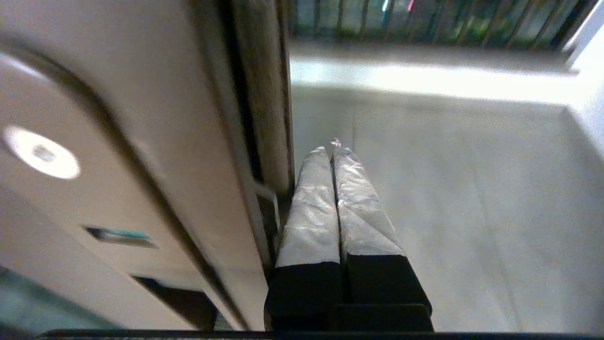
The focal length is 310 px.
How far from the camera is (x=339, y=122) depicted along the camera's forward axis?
67.65 inches

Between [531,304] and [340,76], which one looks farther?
[340,76]

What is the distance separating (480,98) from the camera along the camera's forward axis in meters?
1.78

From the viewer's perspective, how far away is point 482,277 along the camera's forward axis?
1.20 meters

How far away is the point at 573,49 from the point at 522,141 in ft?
1.91

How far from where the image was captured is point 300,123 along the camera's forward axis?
5.597 ft

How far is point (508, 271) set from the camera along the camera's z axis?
1.21 metres

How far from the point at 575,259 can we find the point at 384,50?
1.35 meters

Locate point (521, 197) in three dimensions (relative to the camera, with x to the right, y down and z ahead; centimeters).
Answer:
(101.0, 10.4, 140.0)

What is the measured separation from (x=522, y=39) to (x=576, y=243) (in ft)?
3.72

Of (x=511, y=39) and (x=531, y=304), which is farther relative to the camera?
(x=511, y=39)

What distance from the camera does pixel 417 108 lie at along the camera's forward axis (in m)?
1.76

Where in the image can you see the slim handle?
[275, 208]

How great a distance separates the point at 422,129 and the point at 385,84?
36.5 cm

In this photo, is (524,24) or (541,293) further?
(524,24)

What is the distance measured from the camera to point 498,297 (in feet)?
3.78

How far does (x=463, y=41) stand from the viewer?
5.708 ft

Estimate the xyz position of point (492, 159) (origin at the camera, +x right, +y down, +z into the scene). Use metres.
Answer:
(0.956, -0.074, 1.530)
